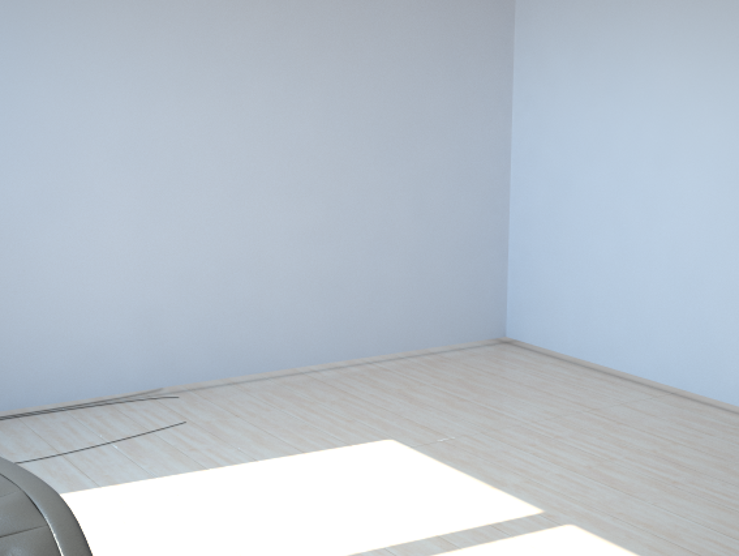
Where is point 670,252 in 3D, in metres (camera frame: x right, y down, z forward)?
(1.77, -0.15, 6.71)

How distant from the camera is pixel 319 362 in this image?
289 inches

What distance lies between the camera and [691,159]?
6522 millimetres

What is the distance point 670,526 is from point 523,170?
140 inches

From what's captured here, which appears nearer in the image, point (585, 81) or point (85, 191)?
point (85, 191)

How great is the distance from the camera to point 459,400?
21.9 ft

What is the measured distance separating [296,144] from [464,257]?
4.90ft

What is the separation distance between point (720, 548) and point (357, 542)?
1454 mm

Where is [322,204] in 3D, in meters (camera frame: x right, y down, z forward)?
(-0.28, -0.45, 7.18)

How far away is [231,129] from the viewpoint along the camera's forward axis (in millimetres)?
6789

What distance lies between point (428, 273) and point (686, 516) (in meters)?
3.17

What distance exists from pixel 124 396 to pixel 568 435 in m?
2.54

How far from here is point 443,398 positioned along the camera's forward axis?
6687 millimetres

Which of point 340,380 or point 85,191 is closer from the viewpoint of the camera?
point 85,191

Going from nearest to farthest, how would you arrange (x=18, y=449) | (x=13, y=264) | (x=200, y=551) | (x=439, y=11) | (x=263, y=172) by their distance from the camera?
1. (x=200, y=551)
2. (x=18, y=449)
3. (x=13, y=264)
4. (x=263, y=172)
5. (x=439, y=11)

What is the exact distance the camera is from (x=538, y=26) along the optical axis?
24.8ft

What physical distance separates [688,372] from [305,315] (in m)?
2.36

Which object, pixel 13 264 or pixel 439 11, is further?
pixel 439 11

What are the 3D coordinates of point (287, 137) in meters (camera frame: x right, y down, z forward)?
(-0.48, -0.83, 6.99)

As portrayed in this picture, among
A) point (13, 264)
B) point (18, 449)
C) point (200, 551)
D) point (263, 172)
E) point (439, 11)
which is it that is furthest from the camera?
point (439, 11)

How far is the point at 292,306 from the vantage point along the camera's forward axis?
7.17 meters

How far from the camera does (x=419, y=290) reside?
7660 mm

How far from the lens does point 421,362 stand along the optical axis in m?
7.56
